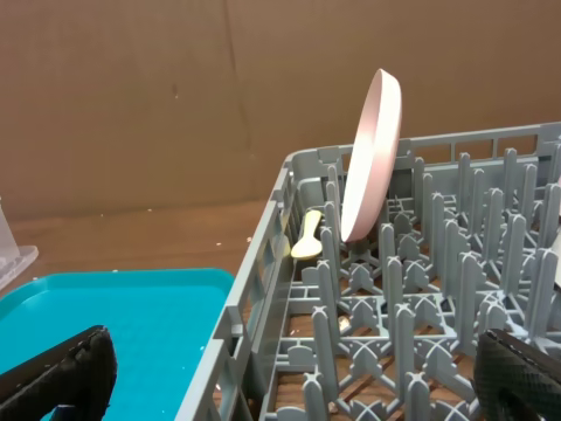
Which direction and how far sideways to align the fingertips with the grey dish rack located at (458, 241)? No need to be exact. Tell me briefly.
Roughly 138 mm to the right.
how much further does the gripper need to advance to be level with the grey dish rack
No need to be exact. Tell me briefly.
Around 209 mm forward.
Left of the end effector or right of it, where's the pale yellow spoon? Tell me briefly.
Right, that's it.
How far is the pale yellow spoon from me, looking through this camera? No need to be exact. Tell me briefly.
401 mm or so.
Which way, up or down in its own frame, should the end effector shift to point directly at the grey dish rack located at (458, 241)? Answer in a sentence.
Shift down.
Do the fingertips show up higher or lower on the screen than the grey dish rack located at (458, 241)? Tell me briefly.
In the photo, the fingertips appear lower than the grey dish rack located at (458, 241).
